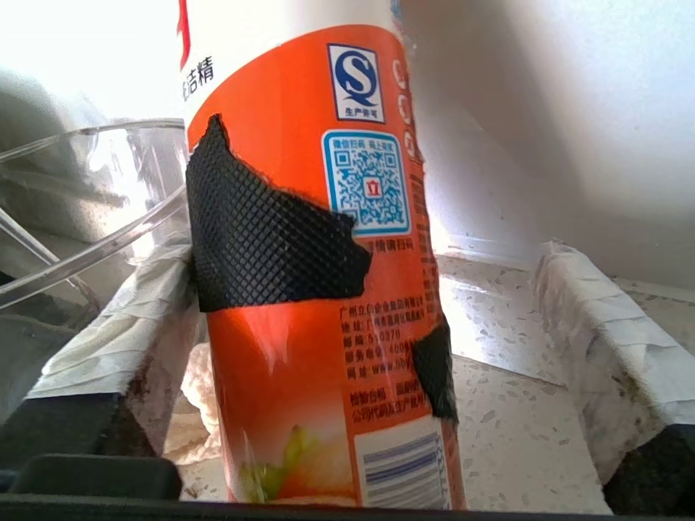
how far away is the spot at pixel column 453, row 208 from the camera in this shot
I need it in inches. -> ~7.2 inches.
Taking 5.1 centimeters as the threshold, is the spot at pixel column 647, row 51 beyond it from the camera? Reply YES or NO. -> YES.
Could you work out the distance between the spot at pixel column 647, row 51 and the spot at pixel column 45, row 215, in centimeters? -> ~38.1 centimeters.
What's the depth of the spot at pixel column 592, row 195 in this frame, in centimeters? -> ~15.1 centimeters.
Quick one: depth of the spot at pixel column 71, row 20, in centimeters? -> ~25.1 centimeters.
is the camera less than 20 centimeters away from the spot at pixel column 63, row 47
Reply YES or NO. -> NO.
